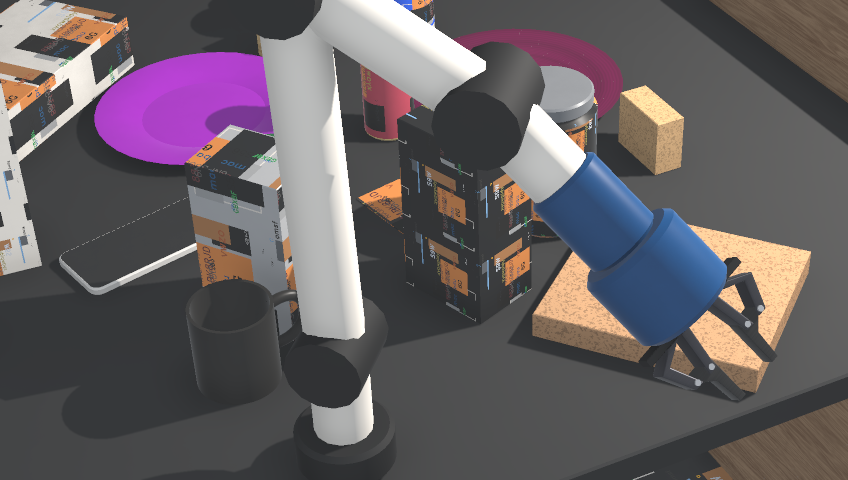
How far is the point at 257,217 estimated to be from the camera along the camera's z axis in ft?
4.427

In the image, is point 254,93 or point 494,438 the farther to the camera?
point 254,93

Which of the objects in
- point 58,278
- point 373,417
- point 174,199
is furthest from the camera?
point 174,199

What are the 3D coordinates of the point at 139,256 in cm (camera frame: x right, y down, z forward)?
(-26.7, 1.5, 151.2)

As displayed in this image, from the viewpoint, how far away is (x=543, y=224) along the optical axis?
1509 mm

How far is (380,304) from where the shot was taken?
145.2cm

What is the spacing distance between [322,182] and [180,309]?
39.0cm

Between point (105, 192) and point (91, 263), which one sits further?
point (105, 192)

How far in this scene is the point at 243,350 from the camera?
131.8 cm

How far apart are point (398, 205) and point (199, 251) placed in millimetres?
242

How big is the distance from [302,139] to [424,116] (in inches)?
11.68

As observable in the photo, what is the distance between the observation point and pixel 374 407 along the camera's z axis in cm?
128.8

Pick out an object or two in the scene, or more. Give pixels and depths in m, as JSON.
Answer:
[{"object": "box", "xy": [461, 226], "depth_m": 1.377}, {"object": "phone", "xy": [132, 249], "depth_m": 1.522}]

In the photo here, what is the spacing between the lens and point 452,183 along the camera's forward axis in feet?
4.458

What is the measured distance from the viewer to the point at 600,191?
107.4cm

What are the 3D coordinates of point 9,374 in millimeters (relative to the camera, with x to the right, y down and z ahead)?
(-359, 116, 1394)

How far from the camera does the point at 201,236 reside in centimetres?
139.9

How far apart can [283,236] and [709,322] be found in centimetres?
36.9
